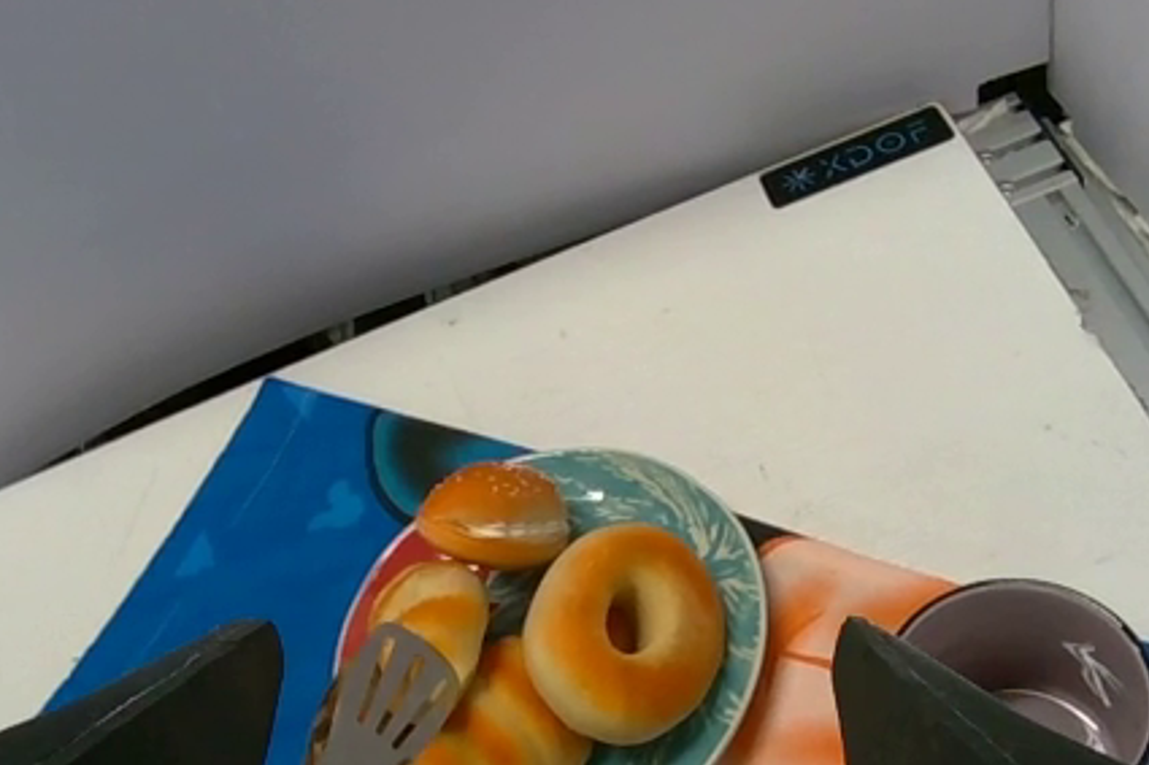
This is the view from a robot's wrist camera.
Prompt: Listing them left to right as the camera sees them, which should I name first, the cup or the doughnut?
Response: the doughnut

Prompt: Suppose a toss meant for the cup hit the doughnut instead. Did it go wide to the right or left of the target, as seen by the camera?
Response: left

